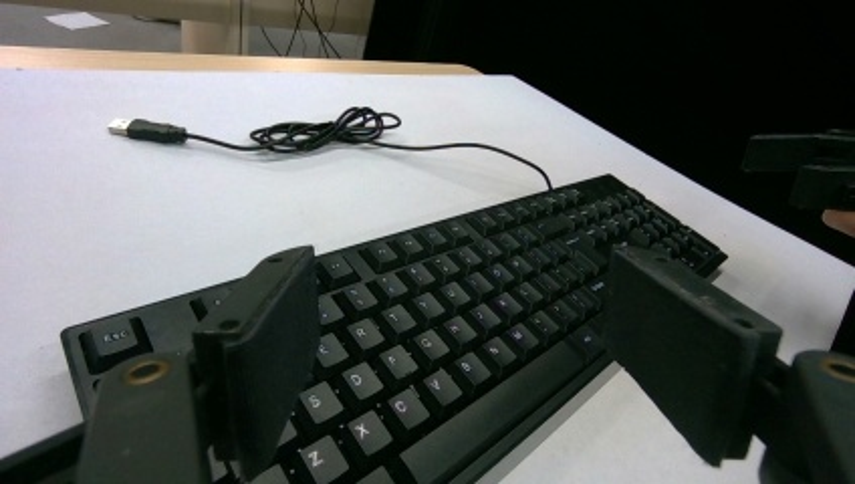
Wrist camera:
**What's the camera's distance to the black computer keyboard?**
0.202 m.

